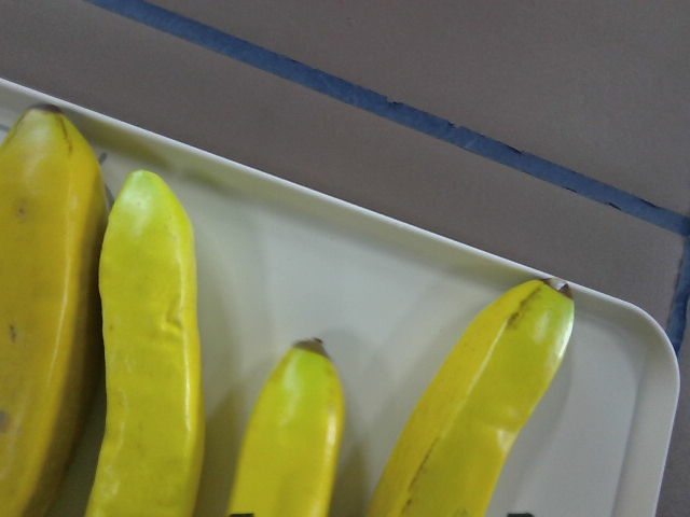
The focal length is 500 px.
Range to the spot at pixel (x=398, y=42)?
Options: 5.7 in | 14.5 in | 9.1 in | 23.1 in
Answer: 9.1 in
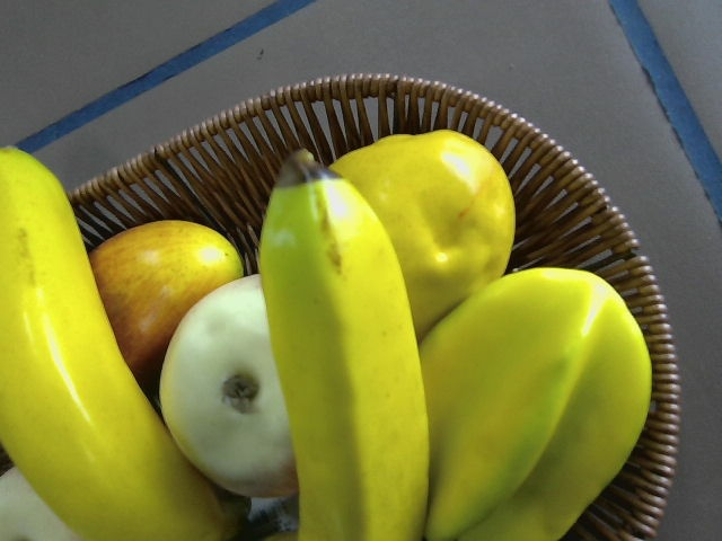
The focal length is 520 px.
Range to the spot at pixel (x=114, y=464)?
Options: 3.2 in | 6.2 in
Answer: 6.2 in
